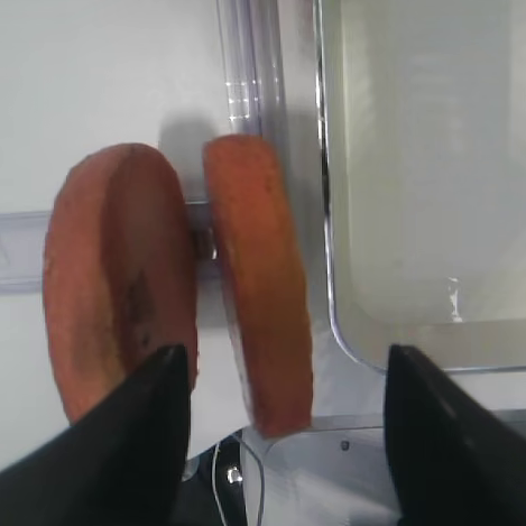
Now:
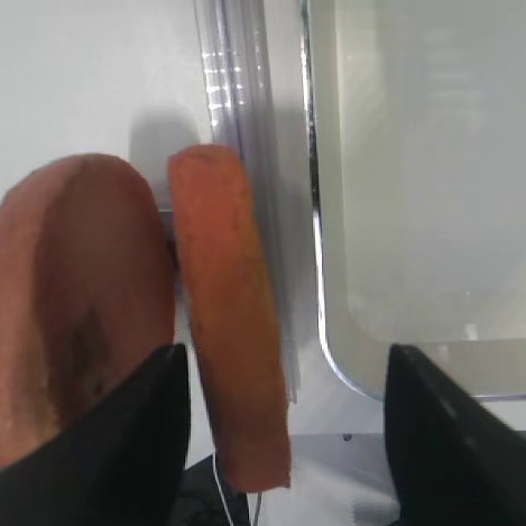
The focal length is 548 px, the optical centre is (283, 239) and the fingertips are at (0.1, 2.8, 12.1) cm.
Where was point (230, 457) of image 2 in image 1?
[259, 405]
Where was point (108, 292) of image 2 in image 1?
[151, 261]
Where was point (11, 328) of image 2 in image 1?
[83, 275]
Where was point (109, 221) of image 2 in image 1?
[151, 200]
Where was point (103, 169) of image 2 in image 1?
[146, 156]
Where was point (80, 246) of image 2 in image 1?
[132, 216]
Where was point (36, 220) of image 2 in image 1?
[102, 188]
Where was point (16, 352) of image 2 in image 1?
[87, 295]
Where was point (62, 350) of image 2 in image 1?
[122, 298]
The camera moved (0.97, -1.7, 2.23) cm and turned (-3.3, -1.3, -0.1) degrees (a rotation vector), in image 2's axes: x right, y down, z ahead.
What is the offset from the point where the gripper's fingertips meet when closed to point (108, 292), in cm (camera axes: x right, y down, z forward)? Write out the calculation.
Same point in image 1: (151, 261)
Lens distortion: small
Without the rotation = (151, 261) rotated by (3.3, 1.3, 0.1) degrees = (164, 229)
Disparity in y = 229 - 292 = -63 px
Pixels from centre = 229 - 239 = -10 px
Depth = (focal length * move down - pixels from centre * move ahead) / disparity = (548 * (-1.7) - (-10) * 2.23) / (-63) = (-931.6 - (-22.3)) / (-63) = -909.3 / (-63) = 14.4 cm
Right of the camera = (x - centre x) * depth / focal length = (108 - 283) * 14.4 / 548 = -4.6 cm
Down from the camera = (y - centre y) * depth / focal length = (292 - 239) * 14.4 / 548 = 1.4 cm
Offset = (right, down, depth) - fingertips = (-4.6, 1.4, 14.4) - (0.1, 2.8, 12.1) = (-4.7, -1.4, 2.3) cm
If I closed now, would that point be between the fingertips? no
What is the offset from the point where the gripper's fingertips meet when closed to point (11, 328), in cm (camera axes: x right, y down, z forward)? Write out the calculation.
Same point in image 1: (83, 275)
Lens distortion: small
Without the rotation = (83, 275) rotated by (3.3, 1.3, 0.1) degrees = (97, 243)
Disparity in x = 97 - 11 = 86 px
Pixels from centre = 97 - 283 = -186 px
Depth = (focal length * move right - pixels from centre * move ahead) / disparity = (548 * 0.97 - (-186) * 2.23) / 86 = (531.56 - (-414.78)) / 86 = 946.34 / 86 = 11.0 cm
Right of the camera = (x - centre x) * depth / focal length = (11 - 283) * 11.0 / 548 = -5.5 cm
Down from the camera = (y - centre y) * depth / focal length = (328 - 239) * 11.0 / 548 = 1.8 cm
Offset = (right, down, depth) - fingertips = (-5.5, 1.8, 11.0) - (0.1, 2.8, 12.1) = (-5.6, -1.0, -1.1) cm
If I closed now, would that point be between the fingertips? no
